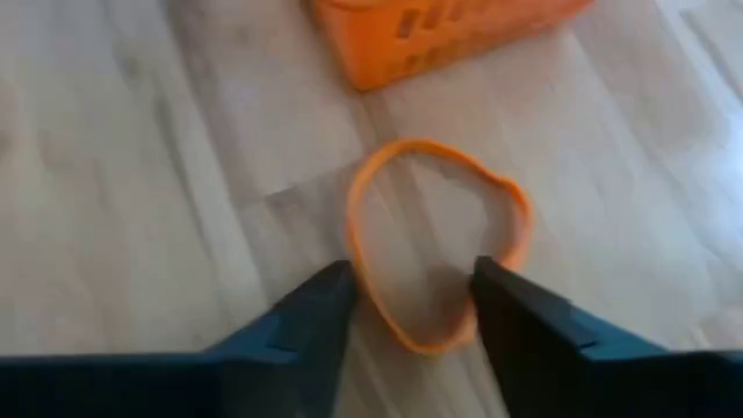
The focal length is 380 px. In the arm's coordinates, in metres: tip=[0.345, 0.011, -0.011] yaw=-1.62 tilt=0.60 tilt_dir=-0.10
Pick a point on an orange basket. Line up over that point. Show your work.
Orange basket: at (398, 36)
Spot straight below the gripper: (414, 274)
Gap right in the picture ≈ -0.007 m
Gap up in the picture ≈ 0.053 m
Picture right, in the arm's axes = (cos(yaw), sin(yaw)) = (cos(-1.62), sin(-1.62)) = (-0.049, -0.999)
Picture up, in the arm's axes = (-sin(yaw), cos(yaw)) = (0.999, -0.049)
Move = gap right × picture right + gap up × picture up = -0.007 × (-0.049, -0.999) + 0.053 × (0.999, -0.049) = (0.053, 0.004) m
Target = tip + move = (0.345, 0.011) + (0.053, 0.004) = (0.398, 0.015) m
Length of the move = √(0.053² + 0.004²) = 0.053 m
Lined up before moving (within 0.02 m)? 0.053 ≥ 0.02, so no
